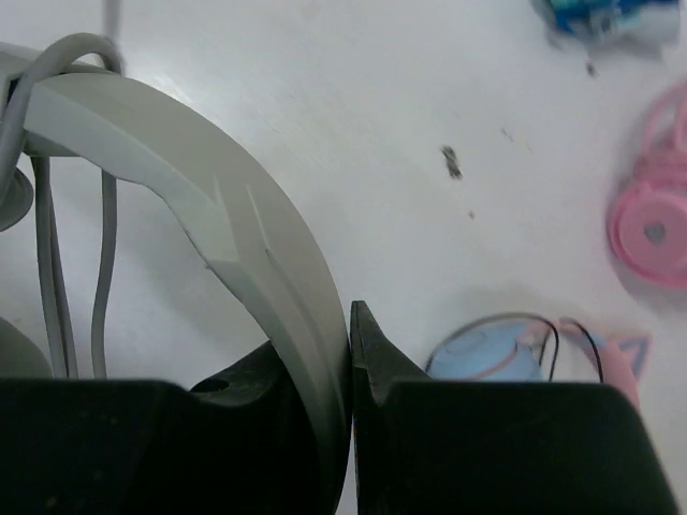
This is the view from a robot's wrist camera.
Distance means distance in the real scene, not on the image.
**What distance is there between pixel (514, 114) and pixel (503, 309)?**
177 millimetres

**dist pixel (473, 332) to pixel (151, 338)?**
256 millimetres

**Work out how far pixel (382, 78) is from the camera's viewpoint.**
360 millimetres

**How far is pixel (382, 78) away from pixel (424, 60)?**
42 millimetres

